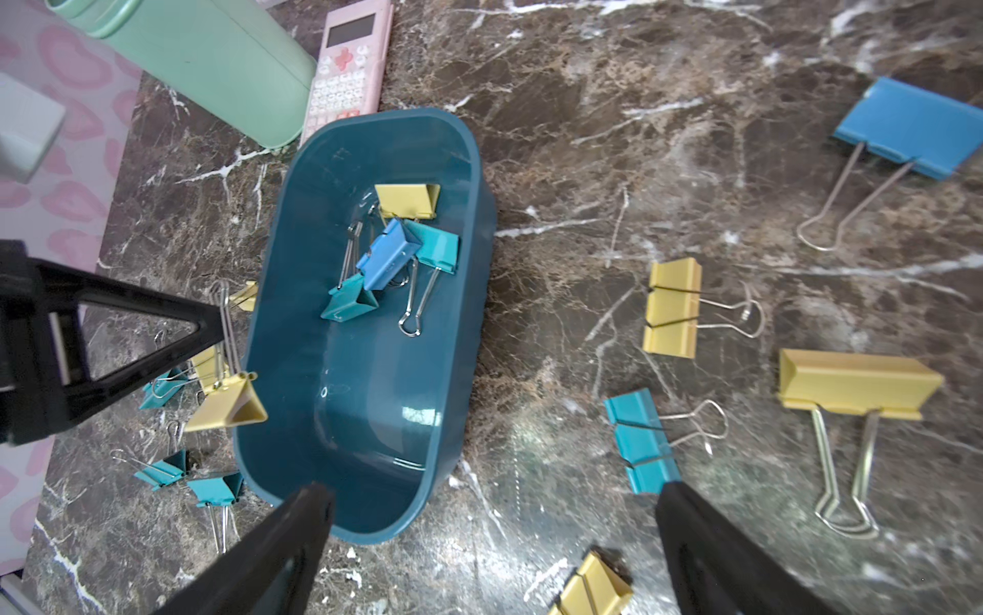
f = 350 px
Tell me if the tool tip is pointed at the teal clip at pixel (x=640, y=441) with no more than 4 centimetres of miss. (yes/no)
no

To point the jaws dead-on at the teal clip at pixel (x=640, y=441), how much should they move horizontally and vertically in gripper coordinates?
8.4 centimetres right; 6.0 centimetres down

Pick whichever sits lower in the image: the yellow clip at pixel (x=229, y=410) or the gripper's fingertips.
the gripper's fingertips

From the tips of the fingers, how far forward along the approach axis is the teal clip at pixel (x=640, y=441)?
7.9 centimetres

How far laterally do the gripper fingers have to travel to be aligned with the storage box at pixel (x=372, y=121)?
8.0 centimetres left

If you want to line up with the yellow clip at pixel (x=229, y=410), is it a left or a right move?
left

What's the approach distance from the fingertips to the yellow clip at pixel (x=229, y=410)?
6.9 centimetres

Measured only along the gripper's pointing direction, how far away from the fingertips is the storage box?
20.0 centimetres

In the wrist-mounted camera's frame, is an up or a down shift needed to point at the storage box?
up

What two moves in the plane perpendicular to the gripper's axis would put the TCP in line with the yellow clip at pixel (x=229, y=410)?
13.0 centimetres left; 3.2 centimetres down

